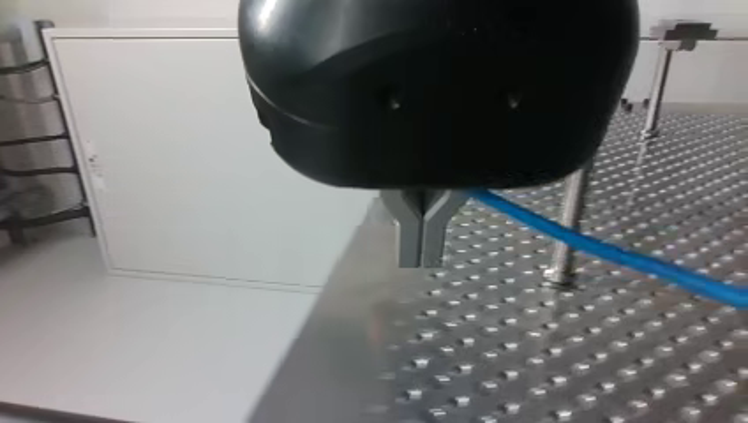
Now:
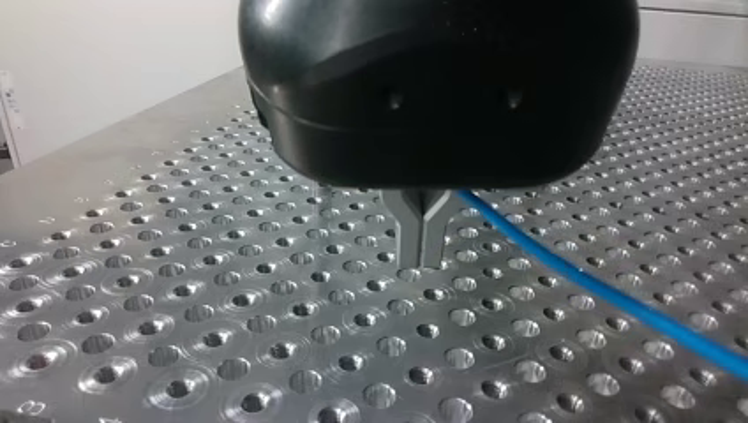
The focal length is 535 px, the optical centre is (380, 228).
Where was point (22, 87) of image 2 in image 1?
[105, 152]
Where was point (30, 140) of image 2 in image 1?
[112, 201]
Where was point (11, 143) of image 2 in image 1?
[93, 205]
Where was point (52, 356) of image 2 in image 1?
out of view
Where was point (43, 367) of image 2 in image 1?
out of view
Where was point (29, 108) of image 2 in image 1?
[110, 172]
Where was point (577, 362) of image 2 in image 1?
out of view
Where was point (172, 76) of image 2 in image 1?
[248, 135]
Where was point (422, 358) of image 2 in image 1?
out of view
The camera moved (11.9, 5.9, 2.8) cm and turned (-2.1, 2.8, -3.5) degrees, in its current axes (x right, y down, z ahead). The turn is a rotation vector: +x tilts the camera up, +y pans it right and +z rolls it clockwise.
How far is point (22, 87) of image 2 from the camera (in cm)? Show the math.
In image 1: (105, 152)
Lens distortion: small
Without the rotation = (105, 152) rotated by (2.1, -2.8, 3.5) degrees = (75, 111)
Disparity in x = 75 - 22 = 53 px
Pixels from centre = 75 - 380 = -305 px
Depth = (focal length × move right - pixels from centre × move ahead) / disparity = (535 × 11.9 - (-305) × 2.8) / 53 = (6366.5 - (-854)) / 53 = 7220.5 / 53 = 136.2 cm
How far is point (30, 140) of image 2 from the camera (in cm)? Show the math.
In image 1: (112, 201)
Lens distortion: small
Without the rotation = (112, 201) rotated by (2.1, -2.8, 3.5) degrees = (80, 163)
Disparity in x = 80 - 30 = 50 px
Pixels from centre = 80 - 380 = -300 px
Depth = (focal length × move right - pixels from centre × move ahead) / disparity = (535 × 11.9 - (-300) × 2.8) / 50 = (6366.5 - (-840)) / 50 = 7206.5 / 50 = 144.1 cm
